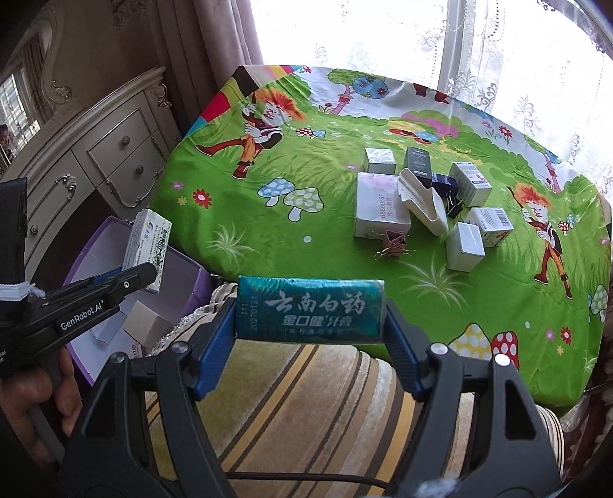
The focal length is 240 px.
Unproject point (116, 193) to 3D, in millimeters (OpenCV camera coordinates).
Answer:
(-559, -126, 498)

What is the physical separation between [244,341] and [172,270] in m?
0.219

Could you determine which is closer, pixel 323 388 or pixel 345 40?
pixel 323 388

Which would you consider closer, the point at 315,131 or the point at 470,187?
the point at 470,187

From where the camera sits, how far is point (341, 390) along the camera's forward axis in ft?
0.460

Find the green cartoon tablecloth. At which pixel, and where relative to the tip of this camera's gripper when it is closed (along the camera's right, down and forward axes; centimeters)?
[268,238], offset (-5.3, -3.6, 15.8)

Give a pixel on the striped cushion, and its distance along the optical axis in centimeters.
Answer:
[307,414], 12.2 centimeters

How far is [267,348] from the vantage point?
0.163 meters

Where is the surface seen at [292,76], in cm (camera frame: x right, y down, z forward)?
(-4.8, -41.7, 50.8)

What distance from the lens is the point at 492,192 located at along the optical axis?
327 millimetres

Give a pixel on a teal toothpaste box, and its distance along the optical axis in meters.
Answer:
[309,308], 0.098 meters

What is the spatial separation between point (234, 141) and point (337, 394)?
42.5 centimetres

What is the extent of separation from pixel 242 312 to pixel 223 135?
394 millimetres

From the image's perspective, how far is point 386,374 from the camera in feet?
0.520

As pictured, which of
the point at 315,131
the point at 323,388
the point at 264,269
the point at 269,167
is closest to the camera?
the point at 323,388

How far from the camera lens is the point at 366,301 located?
98 millimetres

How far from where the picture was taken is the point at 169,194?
314 mm

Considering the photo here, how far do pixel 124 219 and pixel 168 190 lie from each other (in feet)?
1.380

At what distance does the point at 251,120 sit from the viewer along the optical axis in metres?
0.428

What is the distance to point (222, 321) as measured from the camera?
0.091 metres
